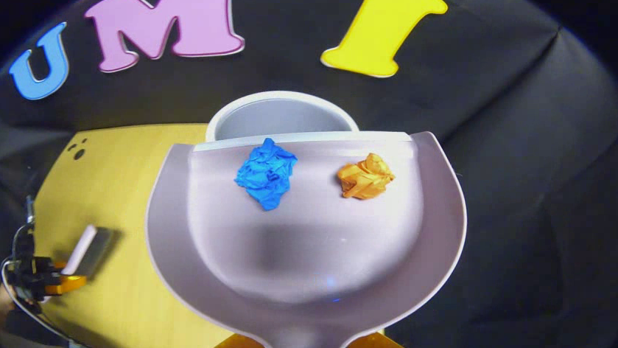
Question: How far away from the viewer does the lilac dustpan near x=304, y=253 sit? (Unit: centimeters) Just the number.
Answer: 14.4

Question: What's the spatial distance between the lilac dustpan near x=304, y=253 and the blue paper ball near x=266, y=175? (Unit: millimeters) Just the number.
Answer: 64

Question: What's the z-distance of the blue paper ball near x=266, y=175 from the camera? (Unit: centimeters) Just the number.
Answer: 15.7

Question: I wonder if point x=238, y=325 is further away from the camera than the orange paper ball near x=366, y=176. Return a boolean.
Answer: false

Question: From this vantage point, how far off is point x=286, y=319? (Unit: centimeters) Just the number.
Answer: 10.7

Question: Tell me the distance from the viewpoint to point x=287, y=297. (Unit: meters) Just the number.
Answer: 0.126

